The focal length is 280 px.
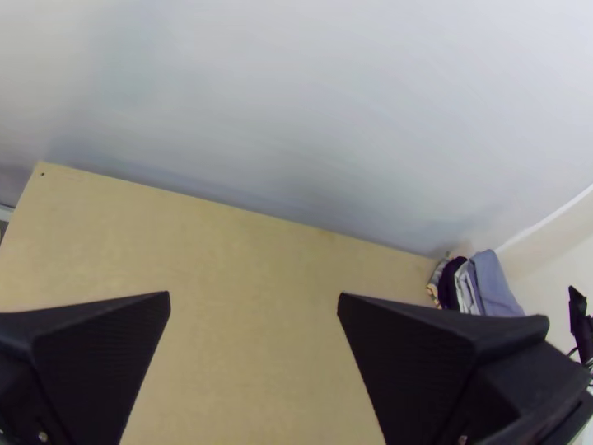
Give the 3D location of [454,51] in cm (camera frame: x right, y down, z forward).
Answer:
(25.9, -26.3, 33.5)

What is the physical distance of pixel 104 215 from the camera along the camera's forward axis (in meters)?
0.386

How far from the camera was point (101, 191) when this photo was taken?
1.312 feet

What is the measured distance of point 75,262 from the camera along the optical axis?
12.89 inches

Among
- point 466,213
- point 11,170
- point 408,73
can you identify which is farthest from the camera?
point 466,213

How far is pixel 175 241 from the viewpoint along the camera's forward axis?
1.416 ft

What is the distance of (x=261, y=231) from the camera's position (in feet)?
1.730

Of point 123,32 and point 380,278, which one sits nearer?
point 123,32

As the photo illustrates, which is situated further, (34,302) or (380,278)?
(380,278)

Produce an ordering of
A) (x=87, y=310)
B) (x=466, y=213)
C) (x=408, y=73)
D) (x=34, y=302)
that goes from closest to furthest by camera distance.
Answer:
(x=87, y=310) < (x=34, y=302) < (x=408, y=73) < (x=466, y=213)

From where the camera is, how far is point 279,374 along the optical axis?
1.347 feet

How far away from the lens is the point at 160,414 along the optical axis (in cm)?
29.3

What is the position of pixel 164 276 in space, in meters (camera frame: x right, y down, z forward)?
(-0.200, 0.083, 0.395)

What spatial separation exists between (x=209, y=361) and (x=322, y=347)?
20.3cm

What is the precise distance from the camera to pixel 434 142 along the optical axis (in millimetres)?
513

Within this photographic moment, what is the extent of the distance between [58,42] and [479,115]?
0.734 meters

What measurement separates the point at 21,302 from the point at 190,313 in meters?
0.273

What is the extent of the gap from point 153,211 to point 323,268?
336 mm

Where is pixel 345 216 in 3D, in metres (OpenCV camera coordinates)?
(0.127, -0.016, 0.725)

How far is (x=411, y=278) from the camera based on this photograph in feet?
2.252

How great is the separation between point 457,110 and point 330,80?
0.251 metres

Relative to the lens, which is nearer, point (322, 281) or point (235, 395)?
point (235, 395)

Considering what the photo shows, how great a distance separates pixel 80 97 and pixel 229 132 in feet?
0.918
